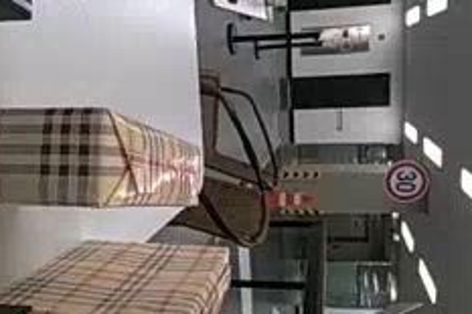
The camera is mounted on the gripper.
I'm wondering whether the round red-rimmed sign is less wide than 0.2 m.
No.
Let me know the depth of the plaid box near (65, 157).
In this image, the depth of the plaid box near (65, 157) is roughly 0.13 m.
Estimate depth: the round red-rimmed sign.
In camera coordinates, the round red-rimmed sign has a depth of 4.65 m.
